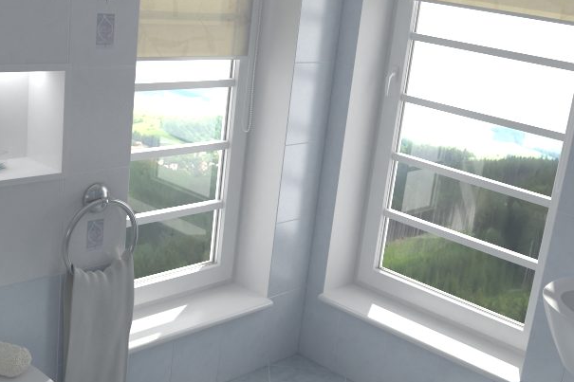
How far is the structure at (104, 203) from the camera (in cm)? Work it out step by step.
Edge pixels: (101, 184), (70, 274)
Physical size: about 31.3 cm
Apparent size = sqrt((101 - 70)^2 + (274 - 184)^2) = 95 px
Focal length: about 840 px
Distance = focal length * physical size / apparent size = 840 * 31.3 / 95 = 276.8 cm
